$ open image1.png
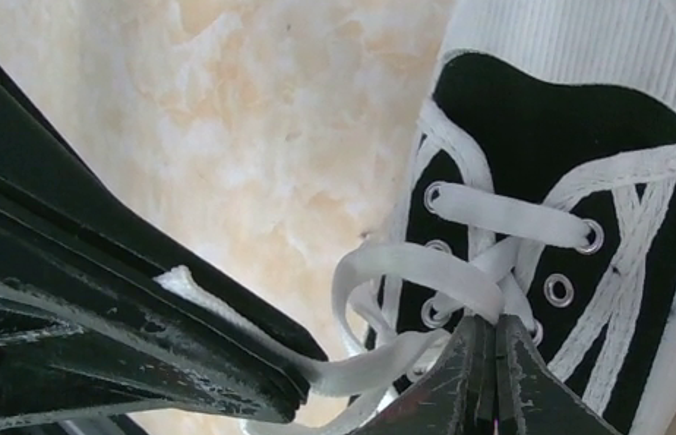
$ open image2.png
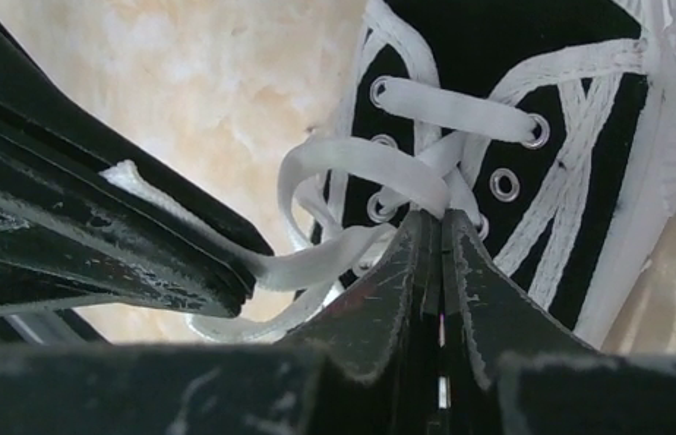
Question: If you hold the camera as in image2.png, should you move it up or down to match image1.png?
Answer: Up.

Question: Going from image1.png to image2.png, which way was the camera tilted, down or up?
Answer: Down.

